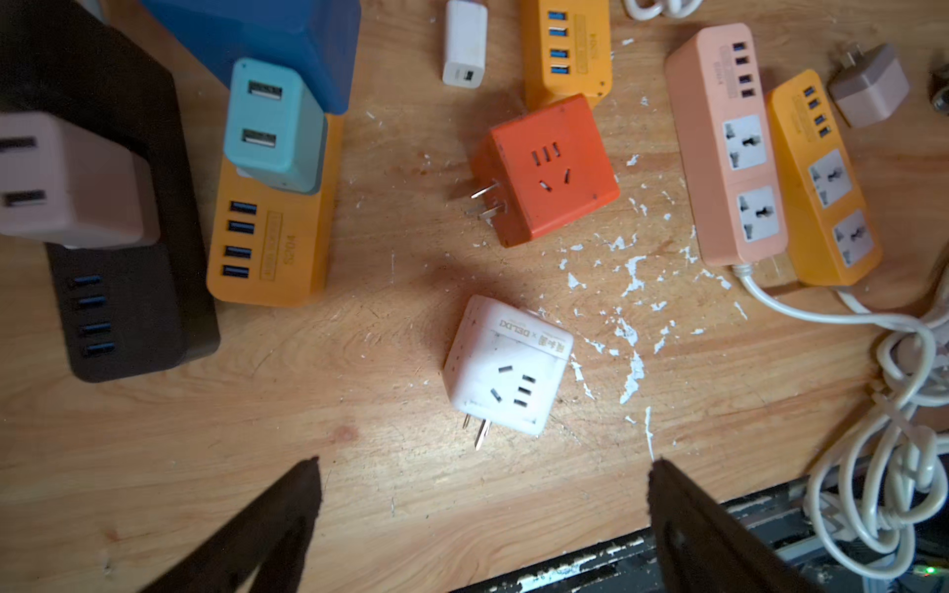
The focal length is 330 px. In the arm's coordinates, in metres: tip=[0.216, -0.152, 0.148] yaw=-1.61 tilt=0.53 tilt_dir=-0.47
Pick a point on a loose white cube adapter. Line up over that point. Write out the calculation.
Loose white cube adapter: at (509, 365)
Going straight down, the gripper lands at: (432, 368)
Offset right in the image ≈ 0.035 m
Offset up in the image ≈ 0.011 m
Image right, in the arm's axes = (cos(yaw), sin(yaw)) = (cos(-1.61), sin(-1.61)) = (-0.039, -0.999)
Image up, in the arm's axes = (-sin(yaw), cos(yaw)) = (0.999, -0.039)
Move = offset right × image right + offset up × image up = 0.035 × (-0.039, -0.999) + 0.011 × (0.999, -0.039) = (0.010, -0.035) m
New position = tip + move = (0.216, -0.152) + (0.010, -0.035) = (0.226, -0.187) m
Distance to move = √(0.010² + (-0.035)²) = 0.036 m
Lined up before the move (within 0.02 m)? 0.036 ≥ 0.02, so no
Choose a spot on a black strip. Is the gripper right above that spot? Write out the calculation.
Black strip: at (129, 318)
Going straight down, the gripper lands at: (432, 368)
Offset right in the image ≈ -0.153 m
Offset up in the image ≈ 0.037 m
Image right, in the arm's axes = (cos(yaw), sin(yaw)) = (cos(-1.61), sin(-1.61)) = (-0.039, -0.999)
Image up, in the arm's axes = (-sin(yaw), cos(yaw)) = (0.999, -0.039)
Move = offset right × image right + offset up × image up = -0.153 × (-0.039, -0.999) + 0.037 × (0.999, -0.039) = (0.043, 0.151) m
New position = tip + move = (0.216, -0.152) + (0.043, 0.151) = (0.259, -0.001) m
Distance to move = √(0.043² + 0.151²) = 0.157 m
Lined up (within 0.02 m)? 0.157 ≥ 0.02, so no
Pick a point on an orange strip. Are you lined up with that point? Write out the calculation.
Orange strip: at (272, 246)
Going straight down, the gripper lands at: (432, 368)
Offset right in the image ≈ -0.088 m
Offset up in the image ≈ 0.072 m
Image right, in the arm's axes = (cos(yaw), sin(yaw)) = (cos(-1.61), sin(-1.61)) = (-0.039, -0.999)
Image up, in the arm's axes = (-sin(yaw), cos(yaw)) = (0.999, -0.039)
Move = offset right × image right + offset up × image up = -0.088 × (-0.039, -0.999) + 0.072 × (0.999, -0.039) = (0.075, 0.085) m
New position = tip + move = (0.216, -0.152) + (0.075, 0.085) = (0.291, -0.067) m
Distance to move = √(0.075² + 0.085²) = 0.113 m
Lined up (within 0.02 m)? 0.113 ≥ 0.02, so no
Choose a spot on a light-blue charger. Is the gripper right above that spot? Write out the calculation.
Light-blue charger: at (274, 125)
Going straight down, the gripper lands at: (432, 368)
Offset right in the image ≈ -0.071 m
Offset up in the image ≈ 0.112 m
Image right, in the arm's axes = (cos(yaw), sin(yaw)) = (cos(-1.61), sin(-1.61)) = (-0.039, -0.999)
Image up, in the arm's axes = (-sin(yaw), cos(yaw)) = (0.999, -0.039)
Move = offset right × image right + offset up × image up = -0.071 × (-0.039, -0.999) + 0.112 × (0.999, -0.039) = (0.115, 0.067) m
New position = tip + move = (0.216, -0.152) + (0.115, 0.067) = (0.331, -0.085) m
Distance to move = √(0.115² + 0.067²) = 0.133 m
Lined up (within 0.02 m)? 0.133 ≥ 0.02, so no
